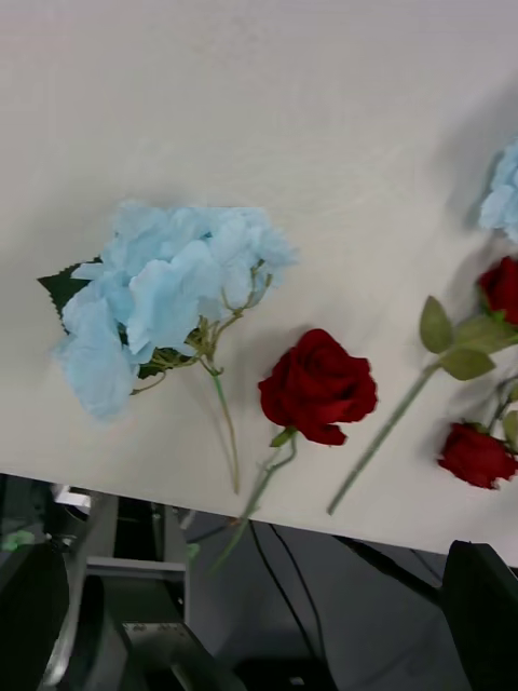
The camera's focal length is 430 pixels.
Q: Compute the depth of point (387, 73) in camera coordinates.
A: 29.8 centimeters
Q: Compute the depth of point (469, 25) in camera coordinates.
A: 30.4 centimeters
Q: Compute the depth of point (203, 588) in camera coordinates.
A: 152.1 centimeters
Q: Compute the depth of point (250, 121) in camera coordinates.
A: 27.9 centimeters
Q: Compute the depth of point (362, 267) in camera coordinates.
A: 35.9 centimeters
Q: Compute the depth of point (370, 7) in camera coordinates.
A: 27.5 centimeters
